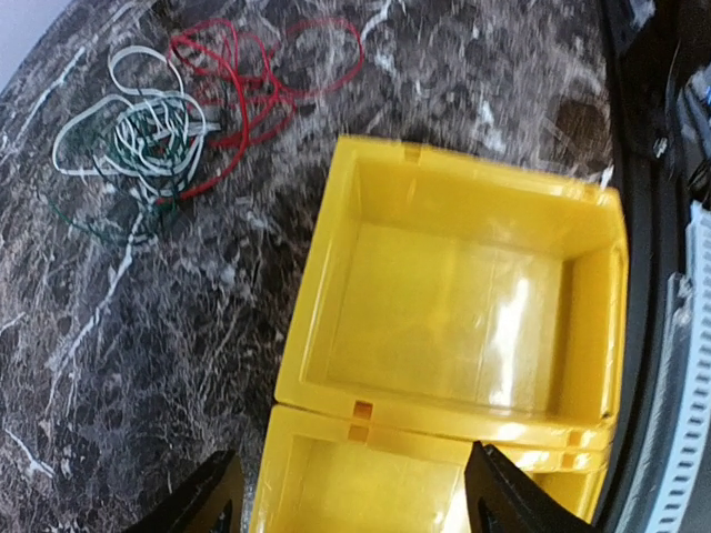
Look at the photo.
<question>Say which is nearer to the lens: the spot at pixel (347, 500) or the spot at pixel (57, 329).</question>
<answer>The spot at pixel (347, 500)</answer>
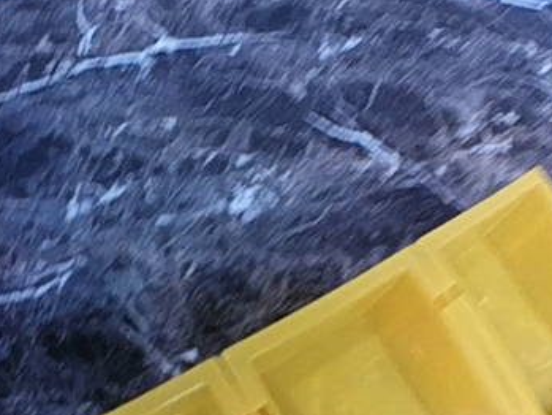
<question>Say which is nearer to the lens: the spot at pixel (478, 171) or the spot at pixel (24, 258).</question>
<answer>The spot at pixel (24, 258)</answer>
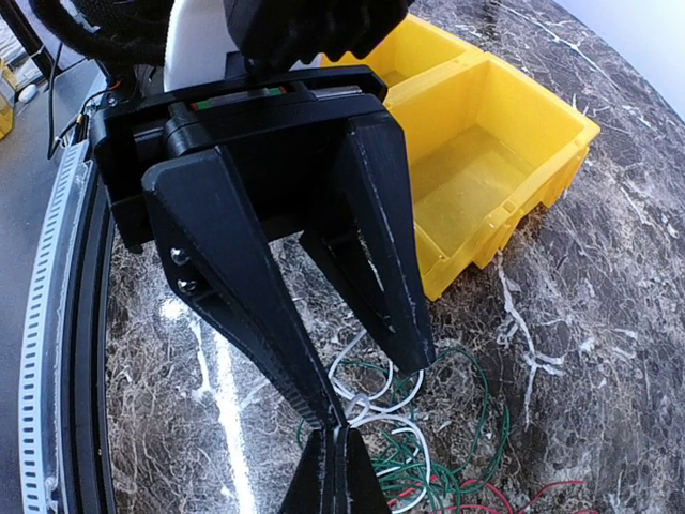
<question>Say which is nearer to the lens: the spot at pixel (622, 285) or the spot at pixel (293, 489).</question>
<answer>The spot at pixel (293, 489)</answer>
